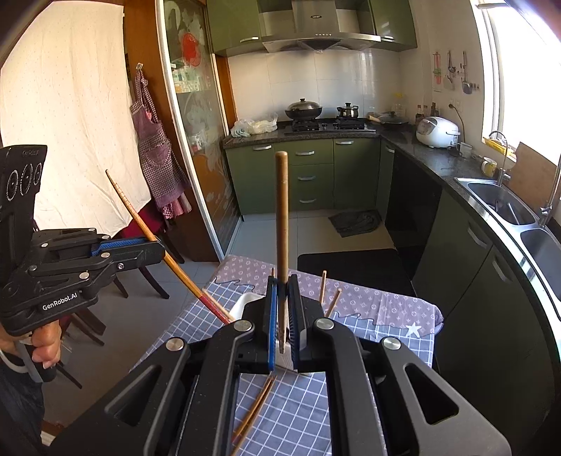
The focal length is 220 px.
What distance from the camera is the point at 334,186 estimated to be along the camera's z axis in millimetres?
1799

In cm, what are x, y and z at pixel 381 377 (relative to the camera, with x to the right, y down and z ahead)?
(3.7, 5.3, 5.9)

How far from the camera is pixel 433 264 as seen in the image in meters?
0.905

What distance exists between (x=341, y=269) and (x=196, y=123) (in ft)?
4.637

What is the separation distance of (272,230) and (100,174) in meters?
1.472

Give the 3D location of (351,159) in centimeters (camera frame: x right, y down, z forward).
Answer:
(59.0, -58.3, 162.2)

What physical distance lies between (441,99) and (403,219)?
1.072 m

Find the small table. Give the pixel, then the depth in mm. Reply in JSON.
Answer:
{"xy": [386, 309], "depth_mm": 434}

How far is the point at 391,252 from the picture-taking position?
148.8cm

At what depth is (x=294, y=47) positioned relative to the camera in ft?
4.752

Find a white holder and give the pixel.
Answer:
[244, 303]

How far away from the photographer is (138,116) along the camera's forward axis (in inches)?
37.18

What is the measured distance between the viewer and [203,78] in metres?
1.246

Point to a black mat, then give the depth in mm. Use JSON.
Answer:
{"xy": [351, 267], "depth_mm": 1460}

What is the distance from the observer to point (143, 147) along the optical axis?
103.3cm

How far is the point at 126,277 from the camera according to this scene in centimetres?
166.1

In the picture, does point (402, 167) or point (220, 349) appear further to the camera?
point (402, 167)

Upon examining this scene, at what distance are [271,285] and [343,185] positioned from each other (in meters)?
1.814

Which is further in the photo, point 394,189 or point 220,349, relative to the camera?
point 394,189

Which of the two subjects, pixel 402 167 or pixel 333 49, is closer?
pixel 402 167
